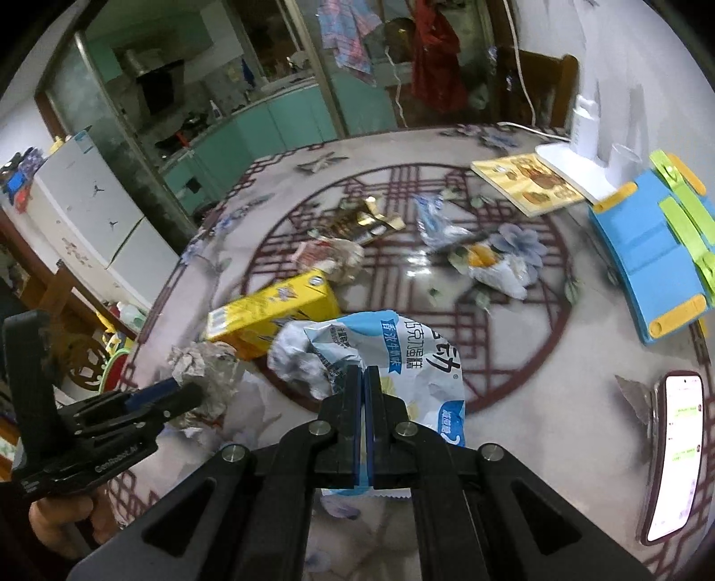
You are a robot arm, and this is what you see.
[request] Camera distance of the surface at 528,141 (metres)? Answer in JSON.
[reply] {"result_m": 0.43}
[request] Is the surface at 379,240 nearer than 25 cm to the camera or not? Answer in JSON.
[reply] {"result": false}
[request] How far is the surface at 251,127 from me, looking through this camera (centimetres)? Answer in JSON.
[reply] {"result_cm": 227}
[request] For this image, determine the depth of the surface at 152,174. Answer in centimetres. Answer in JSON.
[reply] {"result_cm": 127}
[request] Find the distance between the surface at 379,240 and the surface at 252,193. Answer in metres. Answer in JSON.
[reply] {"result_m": 0.38}
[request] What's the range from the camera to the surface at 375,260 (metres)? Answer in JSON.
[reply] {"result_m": 0.33}
